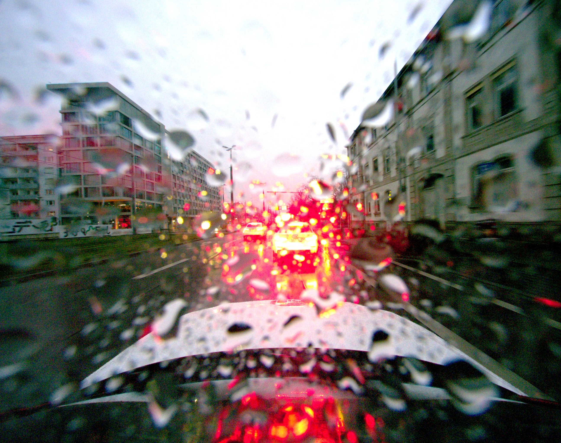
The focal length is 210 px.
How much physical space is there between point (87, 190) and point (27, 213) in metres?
24.1

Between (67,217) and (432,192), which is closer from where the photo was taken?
(432,192)

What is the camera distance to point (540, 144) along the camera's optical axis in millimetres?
7712

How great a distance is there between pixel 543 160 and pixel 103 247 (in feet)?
82.0

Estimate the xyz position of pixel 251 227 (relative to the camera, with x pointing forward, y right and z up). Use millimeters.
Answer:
(17639, -2785, -554)

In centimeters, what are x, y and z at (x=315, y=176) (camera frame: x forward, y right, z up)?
(2847, 424, 586)

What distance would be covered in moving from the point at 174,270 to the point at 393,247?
8.73 meters

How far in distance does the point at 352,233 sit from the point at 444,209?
617 cm

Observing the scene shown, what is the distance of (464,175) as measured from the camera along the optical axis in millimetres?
11217

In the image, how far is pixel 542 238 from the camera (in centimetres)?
775

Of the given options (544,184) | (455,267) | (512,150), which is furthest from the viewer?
(512,150)

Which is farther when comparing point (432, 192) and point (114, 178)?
point (114, 178)

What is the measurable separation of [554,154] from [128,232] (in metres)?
42.5

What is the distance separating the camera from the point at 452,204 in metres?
11.9

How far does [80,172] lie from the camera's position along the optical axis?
5167 centimetres

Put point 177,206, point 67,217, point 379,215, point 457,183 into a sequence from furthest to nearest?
point 177,206 → point 67,217 → point 379,215 → point 457,183

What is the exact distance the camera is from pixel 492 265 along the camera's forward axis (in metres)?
6.22

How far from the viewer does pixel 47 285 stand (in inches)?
208

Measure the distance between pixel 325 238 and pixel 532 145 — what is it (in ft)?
28.8

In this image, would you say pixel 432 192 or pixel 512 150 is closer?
pixel 512 150

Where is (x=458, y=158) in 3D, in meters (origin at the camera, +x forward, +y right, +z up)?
(11.50, 9.56, 3.34)

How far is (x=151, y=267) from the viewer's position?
279 inches

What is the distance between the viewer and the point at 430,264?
270 inches
